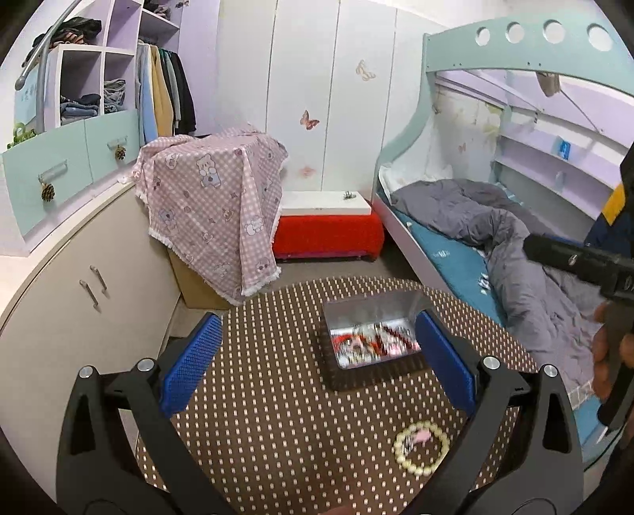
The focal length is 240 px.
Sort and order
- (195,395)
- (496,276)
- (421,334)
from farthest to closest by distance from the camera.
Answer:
1. (496,276)
2. (195,395)
3. (421,334)

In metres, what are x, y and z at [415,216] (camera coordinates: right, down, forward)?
(0.534, -0.159, 1.267)

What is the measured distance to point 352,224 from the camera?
1.457m

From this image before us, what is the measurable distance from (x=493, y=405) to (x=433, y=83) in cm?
187.6

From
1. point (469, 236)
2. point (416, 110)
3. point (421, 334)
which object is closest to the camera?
point (421, 334)

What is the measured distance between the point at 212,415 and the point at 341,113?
1.615 meters

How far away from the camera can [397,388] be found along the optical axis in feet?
0.816

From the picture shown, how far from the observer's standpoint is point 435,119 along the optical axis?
1467mm

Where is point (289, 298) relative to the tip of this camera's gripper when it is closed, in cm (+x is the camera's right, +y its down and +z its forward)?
(-4.5, 4.9, 24.5)

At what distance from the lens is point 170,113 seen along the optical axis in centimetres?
91.0

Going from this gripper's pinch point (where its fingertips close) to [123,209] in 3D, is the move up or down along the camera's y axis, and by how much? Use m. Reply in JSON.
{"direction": "up", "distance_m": 0.160}

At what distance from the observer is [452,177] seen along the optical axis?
5.584 ft

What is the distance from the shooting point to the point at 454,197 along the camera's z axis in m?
1.294

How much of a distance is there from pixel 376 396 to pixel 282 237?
4.098 ft

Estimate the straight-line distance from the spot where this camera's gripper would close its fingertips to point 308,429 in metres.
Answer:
0.177

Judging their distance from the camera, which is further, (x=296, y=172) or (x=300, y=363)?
(x=296, y=172)

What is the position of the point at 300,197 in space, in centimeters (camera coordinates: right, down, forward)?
(-11.6, -30.7, 156.2)

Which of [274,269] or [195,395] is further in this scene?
[274,269]

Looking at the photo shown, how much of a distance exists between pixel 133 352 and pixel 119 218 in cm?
49.2

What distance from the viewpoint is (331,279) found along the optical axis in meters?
0.420

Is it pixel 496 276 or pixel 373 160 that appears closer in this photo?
pixel 496 276

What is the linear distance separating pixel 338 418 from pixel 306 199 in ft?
4.628

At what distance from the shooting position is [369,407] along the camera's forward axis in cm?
22.9

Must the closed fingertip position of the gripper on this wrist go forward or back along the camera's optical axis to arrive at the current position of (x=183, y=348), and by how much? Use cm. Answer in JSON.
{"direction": "back", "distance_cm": 5.4}

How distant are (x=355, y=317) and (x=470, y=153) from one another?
195.3 cm

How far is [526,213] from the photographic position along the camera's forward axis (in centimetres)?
106.3

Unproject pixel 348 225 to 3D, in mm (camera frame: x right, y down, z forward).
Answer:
(183, -118, 1454)
